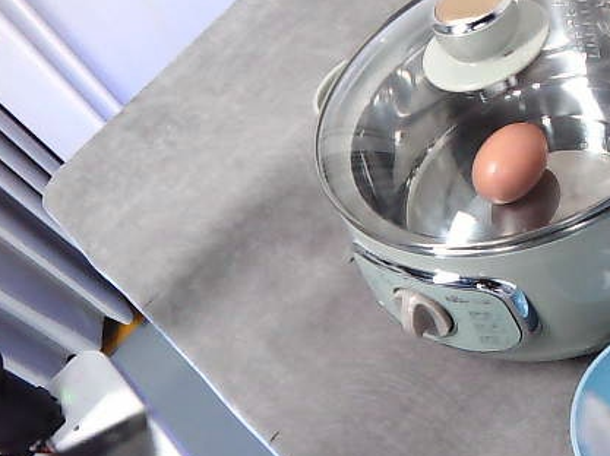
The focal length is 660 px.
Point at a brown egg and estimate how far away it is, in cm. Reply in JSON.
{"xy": [508, 165], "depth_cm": 41.7}
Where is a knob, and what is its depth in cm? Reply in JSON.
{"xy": [424, 316], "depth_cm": 37.8}
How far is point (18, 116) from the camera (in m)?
1.45
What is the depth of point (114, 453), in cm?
11.1
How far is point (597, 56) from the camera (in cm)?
42.8
